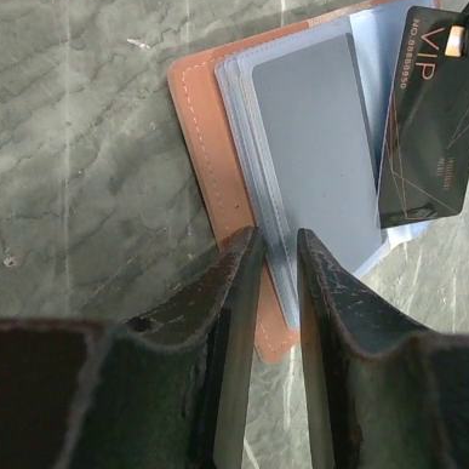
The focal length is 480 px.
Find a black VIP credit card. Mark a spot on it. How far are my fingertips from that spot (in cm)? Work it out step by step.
Where the fingertips would meet: at (285, 241), depth ≈ 14.9 cm
Black VIP credit card: at (440, 96), depth ≈ 18.9 cm
Ahead = object depth - fingertip depth = 18.9 - 14.9 = 4.0 cm
Right of the fingertips ≈ 6.2 cm
Down from the fingertips ≈ -5.3 cm
Distance = √(ahead² + right² + down²) = √(4.0² + 6.2² + (-5.3)²) = 9.1 cm
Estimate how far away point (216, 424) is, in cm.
6.1
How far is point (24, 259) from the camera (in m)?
0.110
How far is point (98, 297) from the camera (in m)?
0.122
